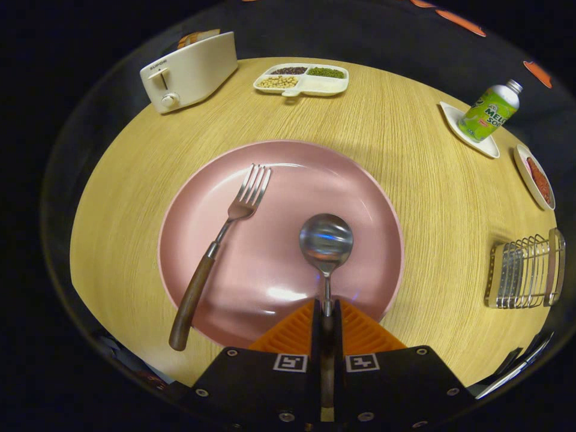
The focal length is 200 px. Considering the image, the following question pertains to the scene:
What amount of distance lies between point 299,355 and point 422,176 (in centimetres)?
24.6

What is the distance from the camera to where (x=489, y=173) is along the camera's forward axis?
19.1 cm

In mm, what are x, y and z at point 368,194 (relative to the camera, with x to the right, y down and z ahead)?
(73, -23, 171)

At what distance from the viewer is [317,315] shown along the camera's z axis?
0.112 metres

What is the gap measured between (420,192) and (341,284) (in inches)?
6.00

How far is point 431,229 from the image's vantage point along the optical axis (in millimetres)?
173

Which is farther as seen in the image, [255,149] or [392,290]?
[255,149]

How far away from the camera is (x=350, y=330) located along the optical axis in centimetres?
9.0

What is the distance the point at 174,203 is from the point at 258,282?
0.369 feet

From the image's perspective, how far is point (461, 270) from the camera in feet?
0.491

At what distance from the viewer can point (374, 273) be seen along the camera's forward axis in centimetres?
15.0

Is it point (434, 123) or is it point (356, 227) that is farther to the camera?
point (434, 123)

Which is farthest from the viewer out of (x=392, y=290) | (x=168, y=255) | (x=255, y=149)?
(x=255, y=149)

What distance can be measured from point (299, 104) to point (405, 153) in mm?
177

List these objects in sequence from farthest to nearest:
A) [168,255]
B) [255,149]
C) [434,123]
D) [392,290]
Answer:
[434,123] → [255,149] → [168,255] → [392,290]

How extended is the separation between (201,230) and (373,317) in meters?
0.174

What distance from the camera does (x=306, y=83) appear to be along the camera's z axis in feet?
0.850

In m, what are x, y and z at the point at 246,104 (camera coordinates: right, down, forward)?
(-0.077, -0.204, 0.265)

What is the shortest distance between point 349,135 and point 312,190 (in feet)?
0.367

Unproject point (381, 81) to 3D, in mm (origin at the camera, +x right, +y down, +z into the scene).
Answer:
(179, -345, 294)

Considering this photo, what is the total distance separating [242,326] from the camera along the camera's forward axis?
0.142 m

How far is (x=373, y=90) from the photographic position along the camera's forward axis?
0.274 metres

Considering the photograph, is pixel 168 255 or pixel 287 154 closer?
pixel 168 255
